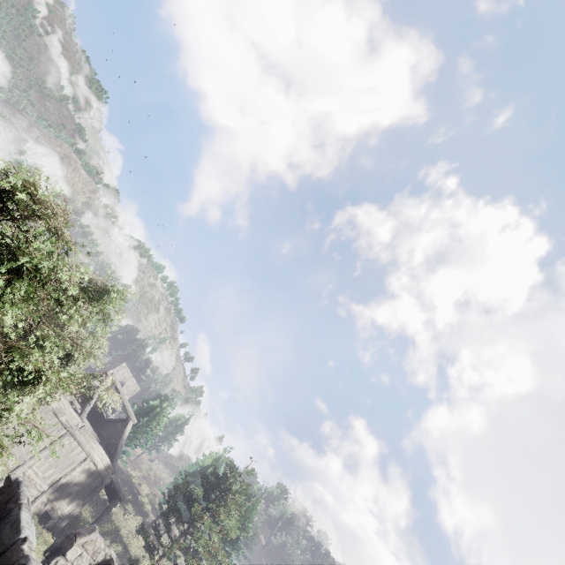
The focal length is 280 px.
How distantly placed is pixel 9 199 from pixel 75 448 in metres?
21.7

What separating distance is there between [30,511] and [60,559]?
4.68 meters

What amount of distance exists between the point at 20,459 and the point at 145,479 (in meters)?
39.4

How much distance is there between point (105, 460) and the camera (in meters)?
19.7

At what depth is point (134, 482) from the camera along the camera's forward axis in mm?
40750

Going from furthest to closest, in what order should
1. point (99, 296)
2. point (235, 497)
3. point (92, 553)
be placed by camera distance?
point (235, 497) > point (92, 553) > point (99, 296)

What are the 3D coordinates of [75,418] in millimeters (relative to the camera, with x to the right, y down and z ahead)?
(-13443, 8857, 18344)

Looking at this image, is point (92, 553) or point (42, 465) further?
point (42, 465)

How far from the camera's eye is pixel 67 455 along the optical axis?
59.3ft

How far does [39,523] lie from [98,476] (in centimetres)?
334

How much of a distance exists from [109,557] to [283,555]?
266 feet

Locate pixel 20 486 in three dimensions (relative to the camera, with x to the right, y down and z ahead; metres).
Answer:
(-6.20, 4.84, 6.69)

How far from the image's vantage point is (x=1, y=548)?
17.4 feet

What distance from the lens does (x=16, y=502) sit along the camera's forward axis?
246 inches

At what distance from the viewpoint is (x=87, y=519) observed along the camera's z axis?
22.5 meters

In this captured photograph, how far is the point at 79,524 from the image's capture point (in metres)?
20.5

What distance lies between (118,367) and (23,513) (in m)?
47.1

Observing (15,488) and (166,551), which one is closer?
(15,488)

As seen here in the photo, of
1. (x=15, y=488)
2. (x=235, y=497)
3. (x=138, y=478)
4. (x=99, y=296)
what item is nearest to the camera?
(x=99, y=296)

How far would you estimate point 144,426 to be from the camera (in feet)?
99.4

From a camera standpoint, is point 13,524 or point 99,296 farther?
point 13,524

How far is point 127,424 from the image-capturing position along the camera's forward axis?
24.4m

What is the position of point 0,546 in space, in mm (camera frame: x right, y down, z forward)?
(-5363, 5010, 5371)
